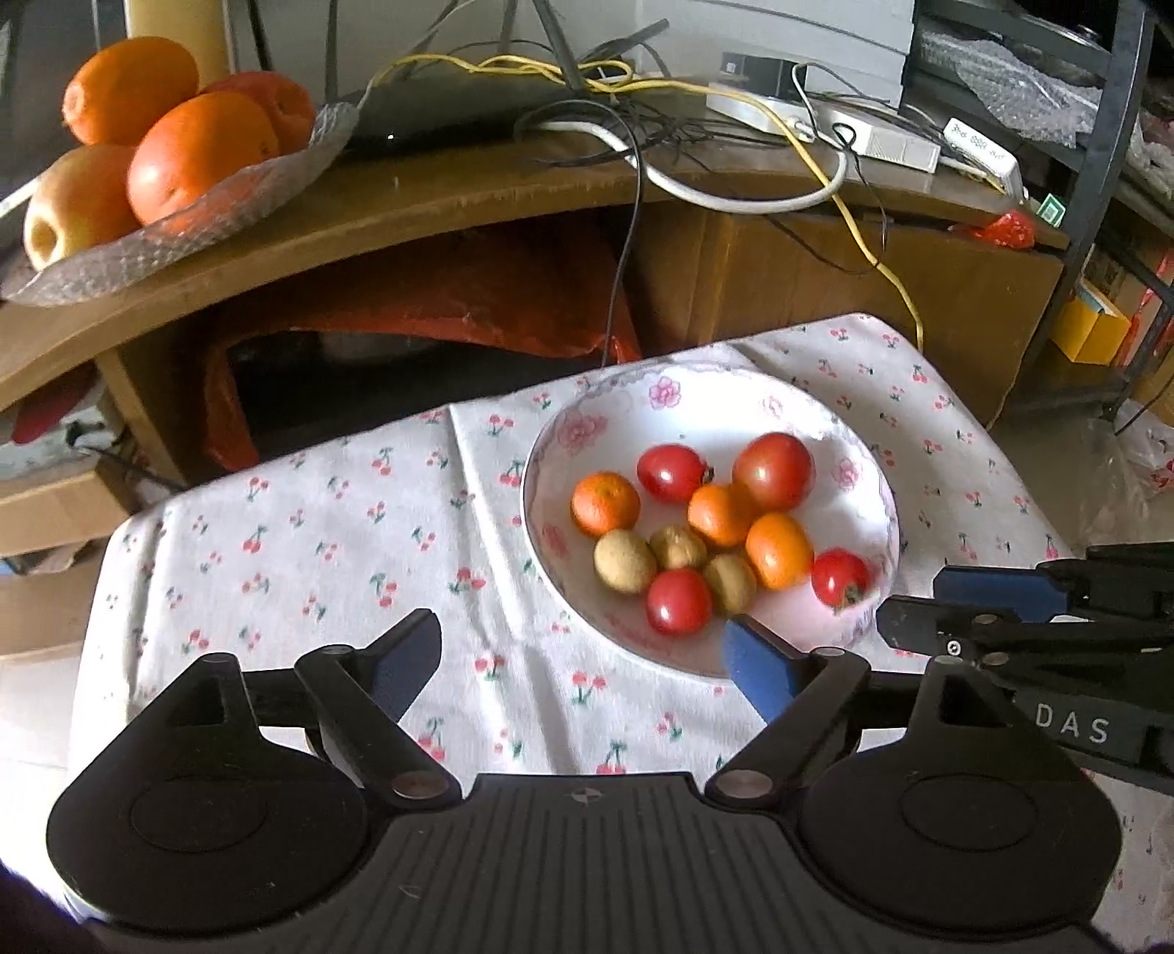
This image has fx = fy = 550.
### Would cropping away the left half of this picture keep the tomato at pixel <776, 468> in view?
yes

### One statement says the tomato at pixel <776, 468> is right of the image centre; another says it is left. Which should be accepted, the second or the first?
the first

